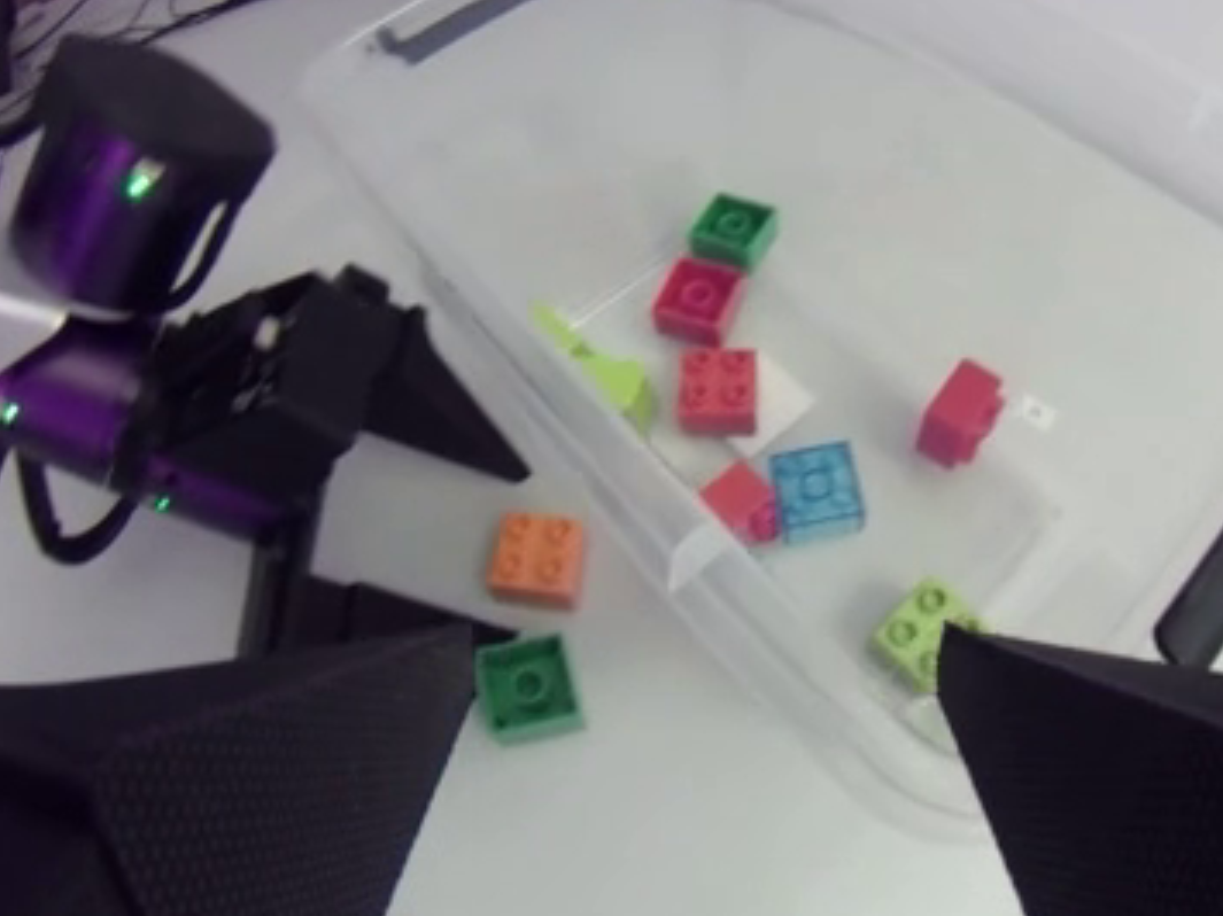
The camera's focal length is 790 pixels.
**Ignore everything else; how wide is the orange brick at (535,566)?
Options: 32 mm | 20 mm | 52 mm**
32 mm

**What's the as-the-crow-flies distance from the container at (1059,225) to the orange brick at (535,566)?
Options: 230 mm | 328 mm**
230 mm

